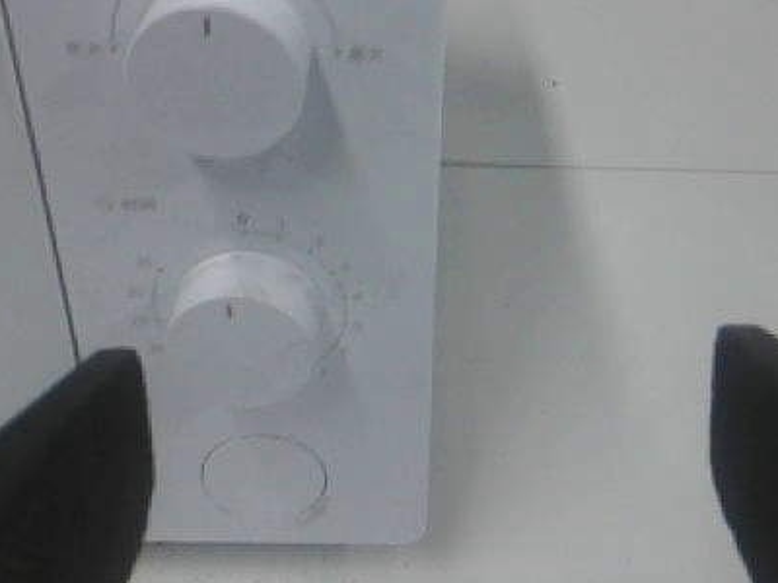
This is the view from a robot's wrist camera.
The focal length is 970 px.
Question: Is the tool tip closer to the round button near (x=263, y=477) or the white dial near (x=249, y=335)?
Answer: white dial

